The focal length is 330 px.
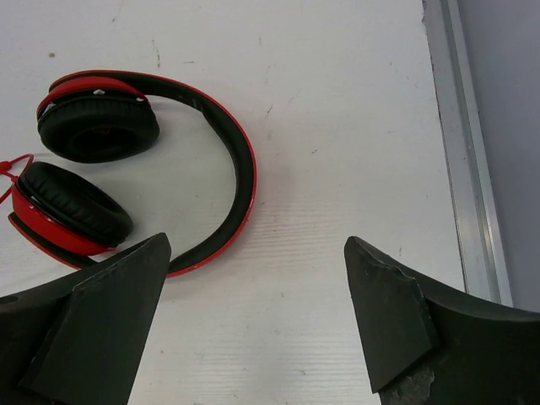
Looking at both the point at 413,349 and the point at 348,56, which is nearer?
the point at 413,349

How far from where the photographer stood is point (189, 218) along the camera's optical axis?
1.002 ft

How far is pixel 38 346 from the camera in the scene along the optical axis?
0.066 m

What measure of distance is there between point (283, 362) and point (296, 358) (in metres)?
0.011

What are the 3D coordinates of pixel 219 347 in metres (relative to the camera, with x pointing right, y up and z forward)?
(-0.044, -0.121, 0.285)

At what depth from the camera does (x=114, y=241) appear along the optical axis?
257mm

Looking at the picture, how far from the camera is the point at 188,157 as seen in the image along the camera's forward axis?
1.037 ft

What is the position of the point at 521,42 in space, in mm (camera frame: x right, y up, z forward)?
(230, 151, 300)

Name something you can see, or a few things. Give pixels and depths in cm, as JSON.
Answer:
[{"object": "ear cups", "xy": [94, 139], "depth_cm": 28.6}, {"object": "black headband", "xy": [240, 181], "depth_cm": 28.0}]

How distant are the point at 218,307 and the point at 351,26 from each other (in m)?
0.308

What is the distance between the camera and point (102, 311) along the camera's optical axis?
0.300 ft

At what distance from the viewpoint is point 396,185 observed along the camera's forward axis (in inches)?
12.10

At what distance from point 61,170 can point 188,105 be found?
0.389ft

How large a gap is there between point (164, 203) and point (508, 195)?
330mm

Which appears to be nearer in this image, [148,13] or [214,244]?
[214,244]

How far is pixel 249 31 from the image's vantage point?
340 millimetres

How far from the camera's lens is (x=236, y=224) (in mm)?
272

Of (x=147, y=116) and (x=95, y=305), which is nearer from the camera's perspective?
(x=95, y=305)
